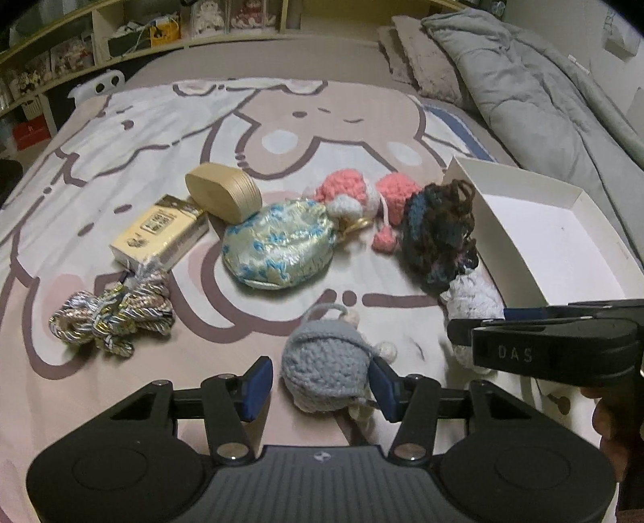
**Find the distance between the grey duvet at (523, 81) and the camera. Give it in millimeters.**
470 millimeters

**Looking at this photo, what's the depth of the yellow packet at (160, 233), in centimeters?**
20.8 centimeters

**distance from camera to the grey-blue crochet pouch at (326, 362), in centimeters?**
14.3 centimeters

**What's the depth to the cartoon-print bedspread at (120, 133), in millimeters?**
330 millimeters

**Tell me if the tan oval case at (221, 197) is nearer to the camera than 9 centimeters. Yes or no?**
No

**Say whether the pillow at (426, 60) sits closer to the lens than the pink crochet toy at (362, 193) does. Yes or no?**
No

